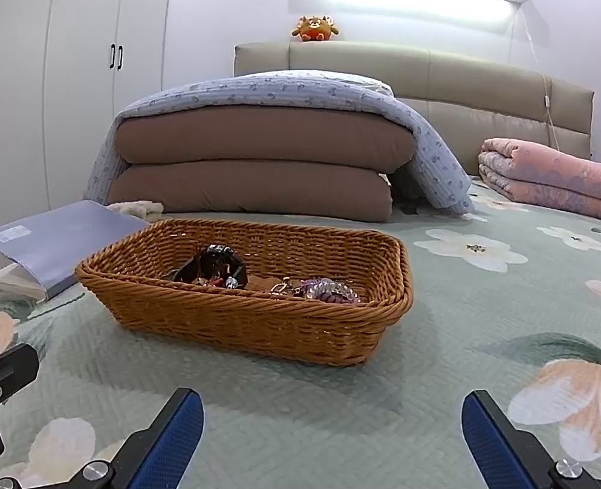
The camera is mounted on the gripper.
greater camera distance (the surface at (20,381), the surface at (183,60)): surface at (183,60)
distance the surface at (522,1) to the surface at (138,43) (feet): 6.8
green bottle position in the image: not in the image
pixel of the pink blanket: (560,180)
